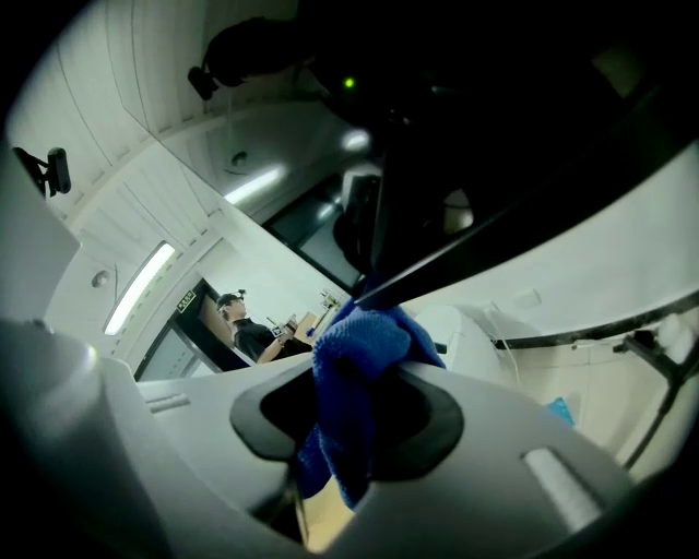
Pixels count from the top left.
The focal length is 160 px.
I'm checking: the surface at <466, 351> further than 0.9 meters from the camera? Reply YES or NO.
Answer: NO
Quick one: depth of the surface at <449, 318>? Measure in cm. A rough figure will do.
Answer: 66 centimeters
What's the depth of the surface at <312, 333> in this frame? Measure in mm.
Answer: 1659 millimeters
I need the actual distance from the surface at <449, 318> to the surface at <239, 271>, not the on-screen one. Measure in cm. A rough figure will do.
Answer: 250 centimeters
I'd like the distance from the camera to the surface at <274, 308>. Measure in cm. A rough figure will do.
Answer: 215 centimeters
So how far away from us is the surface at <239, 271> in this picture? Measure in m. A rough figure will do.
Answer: 2.11 meters
